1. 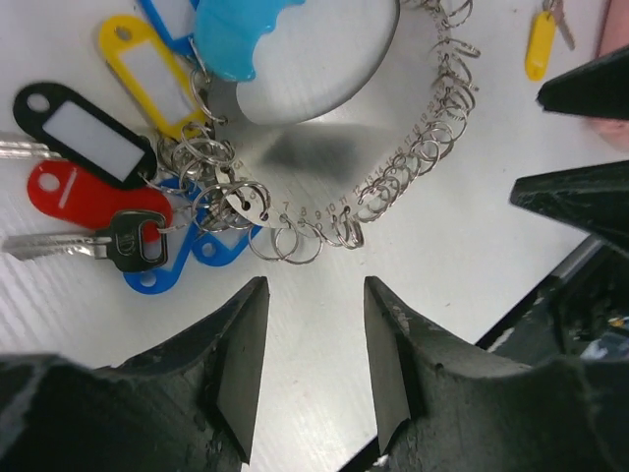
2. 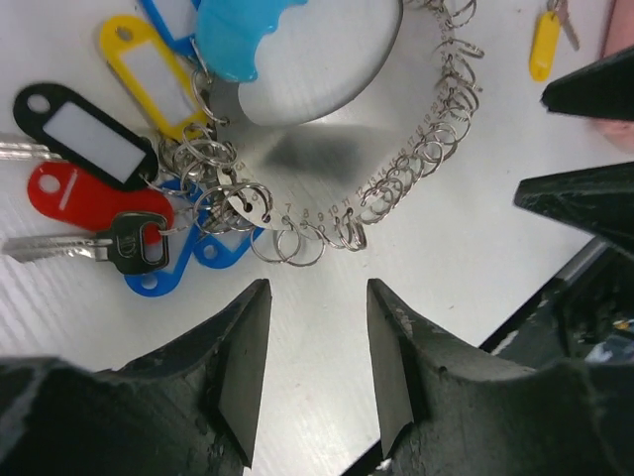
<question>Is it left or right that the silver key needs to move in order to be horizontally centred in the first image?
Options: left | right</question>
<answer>right</answer>
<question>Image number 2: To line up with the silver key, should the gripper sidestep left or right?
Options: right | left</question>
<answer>left</answer>
